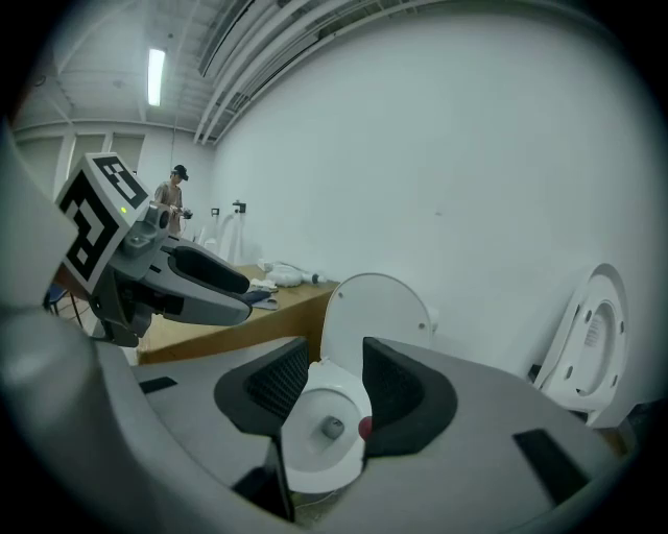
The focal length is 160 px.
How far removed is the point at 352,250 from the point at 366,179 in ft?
1.137

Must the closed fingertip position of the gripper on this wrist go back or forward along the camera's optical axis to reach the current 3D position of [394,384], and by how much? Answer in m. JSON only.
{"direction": "back", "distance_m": 0.044}

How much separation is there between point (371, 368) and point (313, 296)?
1.915 ft

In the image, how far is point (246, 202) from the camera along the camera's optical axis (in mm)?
1425

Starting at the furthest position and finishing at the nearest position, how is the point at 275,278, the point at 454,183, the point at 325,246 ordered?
the point at 325,246
the point at 275,278
the point at 454,183

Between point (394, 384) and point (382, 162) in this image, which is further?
point (382, 162)

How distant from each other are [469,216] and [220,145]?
140.88 inches

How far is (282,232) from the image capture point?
1095 millimetres

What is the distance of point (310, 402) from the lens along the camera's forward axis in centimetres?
51.5

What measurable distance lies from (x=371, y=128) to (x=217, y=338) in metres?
1.039

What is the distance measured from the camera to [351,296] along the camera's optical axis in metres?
0.529

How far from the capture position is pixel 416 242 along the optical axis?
0.584 metres

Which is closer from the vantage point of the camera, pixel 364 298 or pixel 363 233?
pixel 364 298

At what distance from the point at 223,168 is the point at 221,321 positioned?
109.72 inches

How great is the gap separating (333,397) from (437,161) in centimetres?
102.1

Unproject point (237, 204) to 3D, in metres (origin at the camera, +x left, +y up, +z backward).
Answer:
(0.993, 0.610, -1.432)

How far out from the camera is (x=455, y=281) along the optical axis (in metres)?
0.505

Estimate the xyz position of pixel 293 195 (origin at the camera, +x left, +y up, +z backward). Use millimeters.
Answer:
(267, 459, -995)

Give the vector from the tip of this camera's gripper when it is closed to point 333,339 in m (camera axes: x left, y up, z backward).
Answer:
(-0.006, -0.236, -0.465)

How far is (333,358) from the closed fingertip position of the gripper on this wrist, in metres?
0.566

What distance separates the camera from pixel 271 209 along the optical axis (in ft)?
3.805

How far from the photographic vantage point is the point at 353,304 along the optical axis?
1.720ft

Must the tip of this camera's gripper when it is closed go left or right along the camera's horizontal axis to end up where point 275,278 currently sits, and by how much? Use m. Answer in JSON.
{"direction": "left", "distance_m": 0.272}

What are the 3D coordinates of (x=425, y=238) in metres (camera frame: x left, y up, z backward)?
(-0.356, 0.100, -0.562)

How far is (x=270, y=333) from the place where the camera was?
19.65 inches

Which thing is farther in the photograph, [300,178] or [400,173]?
[300,178]

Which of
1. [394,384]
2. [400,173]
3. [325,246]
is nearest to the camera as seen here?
[394,384]
